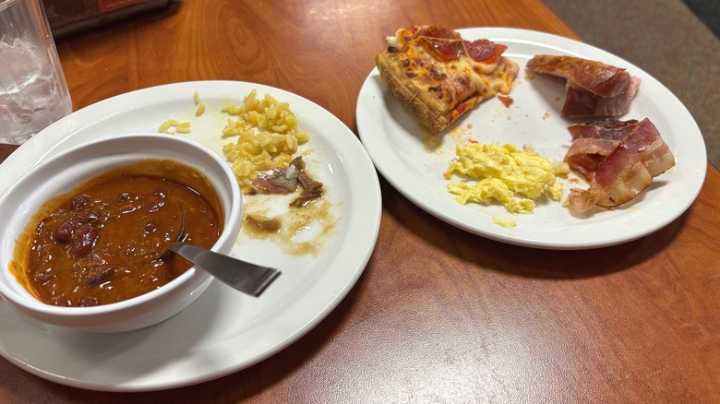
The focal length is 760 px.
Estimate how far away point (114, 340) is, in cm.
42.5
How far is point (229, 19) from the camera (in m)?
0.690
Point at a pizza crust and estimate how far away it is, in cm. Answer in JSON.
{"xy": [414, 95], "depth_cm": 59.6}
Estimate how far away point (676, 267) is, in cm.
50.7
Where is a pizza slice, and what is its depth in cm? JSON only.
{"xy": [442, 72], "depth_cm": 62.2}
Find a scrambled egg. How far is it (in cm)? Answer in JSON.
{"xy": [505, 176], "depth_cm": 54.9}
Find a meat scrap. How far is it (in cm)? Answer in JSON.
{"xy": [589, 85], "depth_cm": 60.4}
